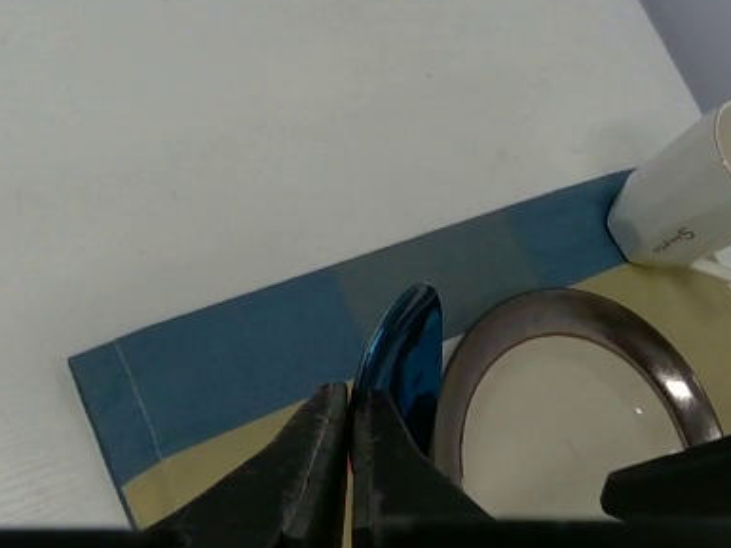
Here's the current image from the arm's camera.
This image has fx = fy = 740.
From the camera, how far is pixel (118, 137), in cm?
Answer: 40.1 centimetres.
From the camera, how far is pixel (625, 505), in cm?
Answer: 19.0 centimetres.
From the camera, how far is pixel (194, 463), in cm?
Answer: 34.4 centimetres.
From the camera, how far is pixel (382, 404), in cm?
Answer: 12.8 centimetres.
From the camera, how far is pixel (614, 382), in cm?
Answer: 46.5 centimetres.
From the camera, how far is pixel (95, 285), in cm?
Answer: 36.4 centimetres.
